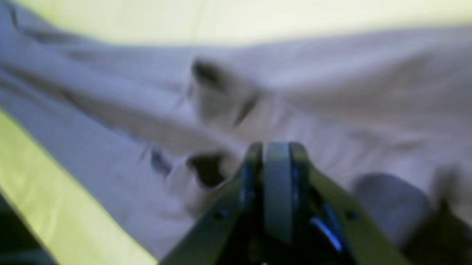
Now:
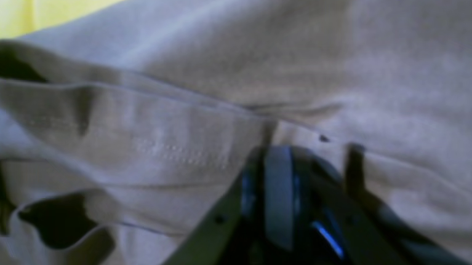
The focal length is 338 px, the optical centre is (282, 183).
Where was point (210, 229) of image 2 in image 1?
on the gripper
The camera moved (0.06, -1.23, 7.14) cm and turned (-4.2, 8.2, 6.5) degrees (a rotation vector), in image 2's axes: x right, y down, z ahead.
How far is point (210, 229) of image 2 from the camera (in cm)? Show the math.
In image 1: it moves with the camera, so can't triangulate
Estimated depth ≈ 7.9 cm
